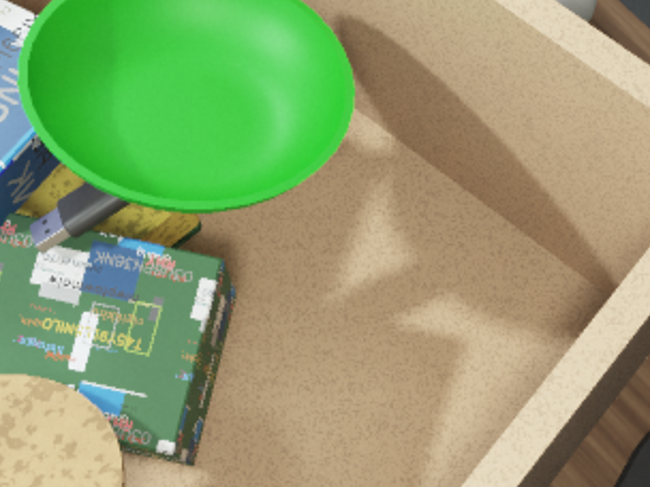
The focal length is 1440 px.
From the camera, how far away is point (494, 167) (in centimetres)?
56.5

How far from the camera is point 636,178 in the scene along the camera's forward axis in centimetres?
48.2

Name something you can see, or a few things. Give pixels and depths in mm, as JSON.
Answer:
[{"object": "bowl", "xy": [184, 86], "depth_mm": 499}, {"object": "plug", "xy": [73, 216], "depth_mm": 478}]

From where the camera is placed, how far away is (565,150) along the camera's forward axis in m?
0.504

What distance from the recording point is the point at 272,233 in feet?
1.990
